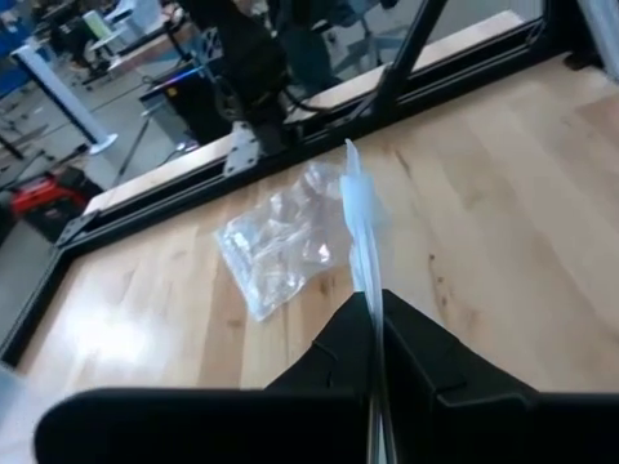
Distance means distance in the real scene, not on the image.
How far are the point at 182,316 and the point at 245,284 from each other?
0.076 m

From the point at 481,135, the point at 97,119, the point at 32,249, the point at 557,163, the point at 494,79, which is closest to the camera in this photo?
the point at 557,163

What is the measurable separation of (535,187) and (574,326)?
13.7 cm

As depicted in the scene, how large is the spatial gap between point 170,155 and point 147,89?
2.429ft

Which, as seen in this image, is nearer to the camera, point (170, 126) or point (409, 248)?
point (409, 248)

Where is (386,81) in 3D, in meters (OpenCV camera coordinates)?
(0.091, -0.178, 0.491)

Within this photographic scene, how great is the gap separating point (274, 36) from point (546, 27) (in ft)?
0.997

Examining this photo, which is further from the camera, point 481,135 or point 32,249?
point 32,249

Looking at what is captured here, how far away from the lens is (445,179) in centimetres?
40.5

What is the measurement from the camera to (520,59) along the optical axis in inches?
18.42

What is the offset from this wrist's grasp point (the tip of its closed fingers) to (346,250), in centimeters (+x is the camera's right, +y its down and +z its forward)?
(1.8, -0.2, 28.8)

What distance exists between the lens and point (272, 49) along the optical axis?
0.470 m

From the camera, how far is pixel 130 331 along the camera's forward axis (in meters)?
0.461

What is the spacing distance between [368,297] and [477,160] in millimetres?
353

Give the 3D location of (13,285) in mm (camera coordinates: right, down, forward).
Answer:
(-1772, 322, 2596)

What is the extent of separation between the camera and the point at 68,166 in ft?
7.796

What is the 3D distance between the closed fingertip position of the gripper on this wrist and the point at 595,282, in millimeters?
238

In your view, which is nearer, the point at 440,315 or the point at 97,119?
the point at 440,315

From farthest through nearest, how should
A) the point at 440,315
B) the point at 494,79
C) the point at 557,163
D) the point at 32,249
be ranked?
1. the point at 32,249
2. the point at 494,79
3. the point at 557,163
4. the point at 440,315

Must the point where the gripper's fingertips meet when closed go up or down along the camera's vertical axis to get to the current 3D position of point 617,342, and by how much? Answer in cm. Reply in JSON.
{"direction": "down", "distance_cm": 4.7}

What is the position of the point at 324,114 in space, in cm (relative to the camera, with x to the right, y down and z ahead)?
(2.0, -15.7, 55.7)

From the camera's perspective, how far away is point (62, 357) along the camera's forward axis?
482 mm

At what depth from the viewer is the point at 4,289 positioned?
2.607 m

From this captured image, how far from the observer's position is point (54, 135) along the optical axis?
3.998 m

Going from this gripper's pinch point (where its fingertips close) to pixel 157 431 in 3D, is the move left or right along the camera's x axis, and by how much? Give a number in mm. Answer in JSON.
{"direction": "left", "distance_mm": 30}

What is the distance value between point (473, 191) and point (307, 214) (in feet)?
0.575

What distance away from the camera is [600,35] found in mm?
392
